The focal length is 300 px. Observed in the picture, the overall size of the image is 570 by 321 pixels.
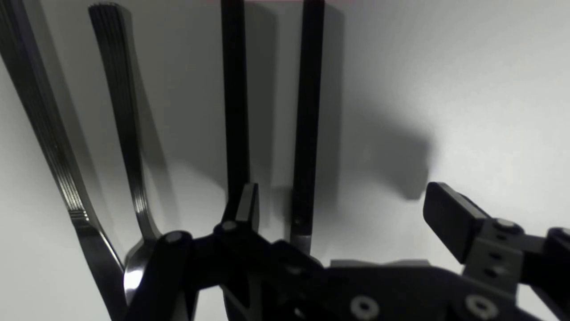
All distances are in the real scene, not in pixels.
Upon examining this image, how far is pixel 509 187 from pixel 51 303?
0.932 ft

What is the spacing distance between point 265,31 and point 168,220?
4.51 inches

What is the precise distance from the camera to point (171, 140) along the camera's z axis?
0.511ft

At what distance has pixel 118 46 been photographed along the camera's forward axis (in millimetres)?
138

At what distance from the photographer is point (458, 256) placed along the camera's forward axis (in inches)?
5.11

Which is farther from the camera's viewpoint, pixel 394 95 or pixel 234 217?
pixel 394 95

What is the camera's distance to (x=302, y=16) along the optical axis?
0.434 feet

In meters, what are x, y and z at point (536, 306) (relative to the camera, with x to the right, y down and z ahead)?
(0.164, 0.094, 0.196)

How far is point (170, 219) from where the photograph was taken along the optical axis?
6.82 inches

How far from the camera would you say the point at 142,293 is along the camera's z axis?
0.083m

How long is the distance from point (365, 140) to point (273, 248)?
0.269ft

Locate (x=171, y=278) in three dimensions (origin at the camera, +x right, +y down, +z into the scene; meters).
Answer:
(-0.032, 0.034, 0.089)

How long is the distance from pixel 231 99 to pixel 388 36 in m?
0.076

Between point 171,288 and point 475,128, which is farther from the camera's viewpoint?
point 475,128

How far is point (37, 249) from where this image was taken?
18.1cm

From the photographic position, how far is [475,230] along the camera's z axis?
0.391 feet

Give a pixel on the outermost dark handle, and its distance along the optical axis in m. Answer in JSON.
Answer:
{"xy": [307, 125], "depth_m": 0.149}

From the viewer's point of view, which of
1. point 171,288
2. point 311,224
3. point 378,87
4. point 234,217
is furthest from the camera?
point 311,224
